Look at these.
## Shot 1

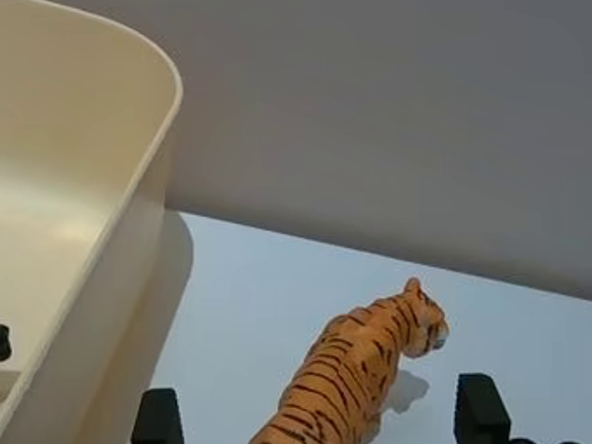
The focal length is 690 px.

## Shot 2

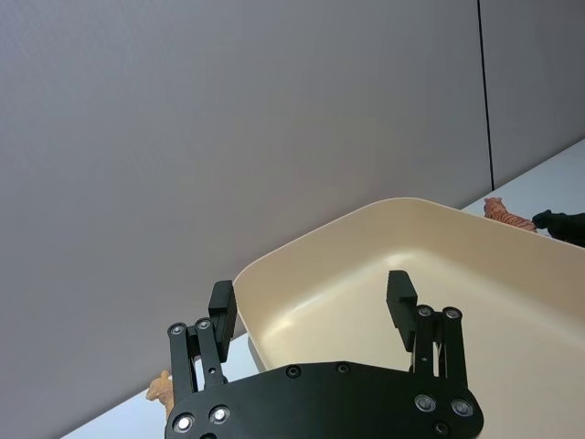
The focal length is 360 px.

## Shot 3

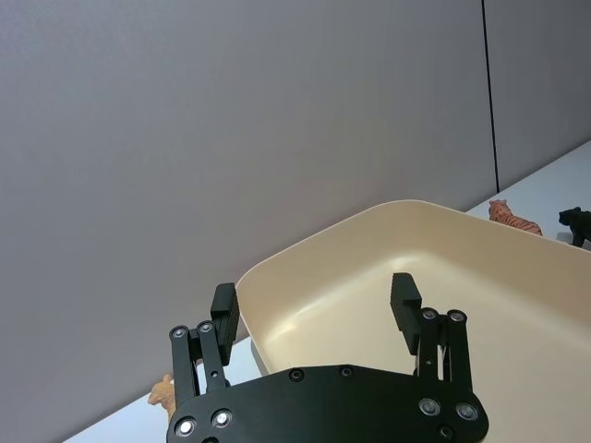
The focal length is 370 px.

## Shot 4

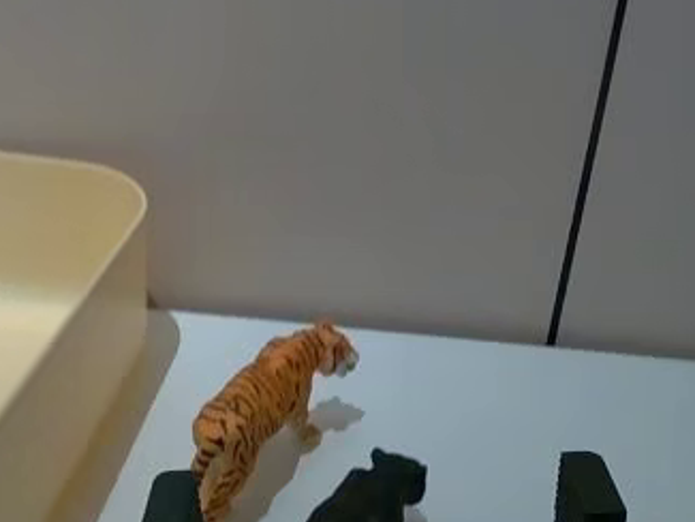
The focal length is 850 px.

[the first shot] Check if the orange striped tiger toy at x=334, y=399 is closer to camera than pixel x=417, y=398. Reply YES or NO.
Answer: YES.
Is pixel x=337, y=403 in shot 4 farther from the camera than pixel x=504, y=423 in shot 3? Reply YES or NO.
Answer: YES.
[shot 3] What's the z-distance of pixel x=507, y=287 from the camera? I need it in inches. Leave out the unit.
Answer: 13.6
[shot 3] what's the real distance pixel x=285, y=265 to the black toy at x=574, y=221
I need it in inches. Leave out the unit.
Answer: 12.1
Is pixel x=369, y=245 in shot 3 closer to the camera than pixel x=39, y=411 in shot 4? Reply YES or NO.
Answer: NO.
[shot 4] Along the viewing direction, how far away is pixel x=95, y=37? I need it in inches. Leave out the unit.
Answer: 14.9
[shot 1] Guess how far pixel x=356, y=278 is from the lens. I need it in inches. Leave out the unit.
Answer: 11.2
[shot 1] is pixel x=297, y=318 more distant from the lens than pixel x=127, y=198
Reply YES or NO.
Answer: YES.
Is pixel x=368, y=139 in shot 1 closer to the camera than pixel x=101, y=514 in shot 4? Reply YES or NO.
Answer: YES.
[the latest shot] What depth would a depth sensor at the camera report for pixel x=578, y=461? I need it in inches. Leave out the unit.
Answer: 6.7
